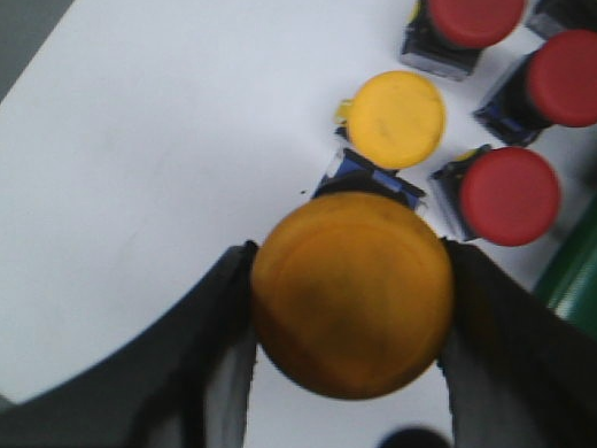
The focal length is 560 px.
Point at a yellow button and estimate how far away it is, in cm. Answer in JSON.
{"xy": [353, 282], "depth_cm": 10.6}
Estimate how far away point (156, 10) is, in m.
0.290
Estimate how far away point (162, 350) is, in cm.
7.7
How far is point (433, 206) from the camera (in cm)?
29.4
